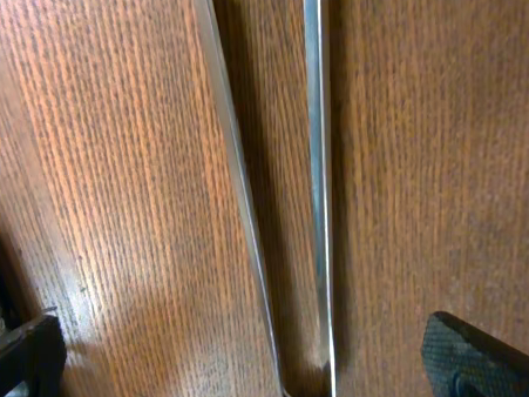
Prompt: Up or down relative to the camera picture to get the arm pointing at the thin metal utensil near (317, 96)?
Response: Go up.

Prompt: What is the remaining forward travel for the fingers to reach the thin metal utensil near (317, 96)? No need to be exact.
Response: 6 cm more.

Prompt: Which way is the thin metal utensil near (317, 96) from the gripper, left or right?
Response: Right!

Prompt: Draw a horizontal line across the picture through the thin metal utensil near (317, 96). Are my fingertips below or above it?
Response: The fingertips appear below the thin metal utensil near (317, 96) in the picture.

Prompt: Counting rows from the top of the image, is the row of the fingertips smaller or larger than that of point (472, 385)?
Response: The row number is smaller for the fingertips.

